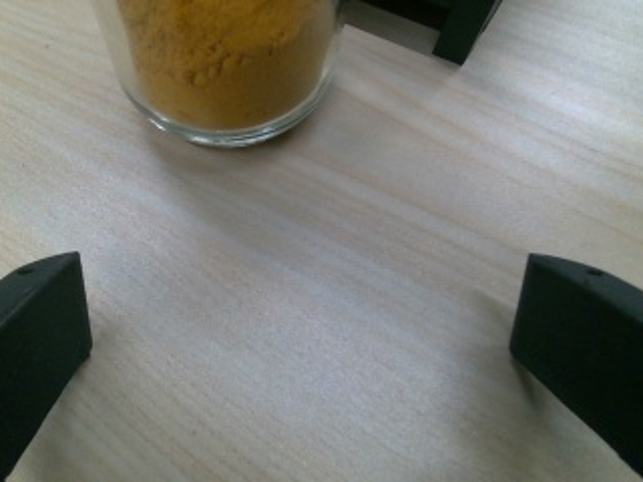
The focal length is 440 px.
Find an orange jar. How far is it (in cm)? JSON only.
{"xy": [228, 61], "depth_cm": 12.7}
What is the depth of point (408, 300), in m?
0.140
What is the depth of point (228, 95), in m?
0.138
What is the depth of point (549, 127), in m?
0.175
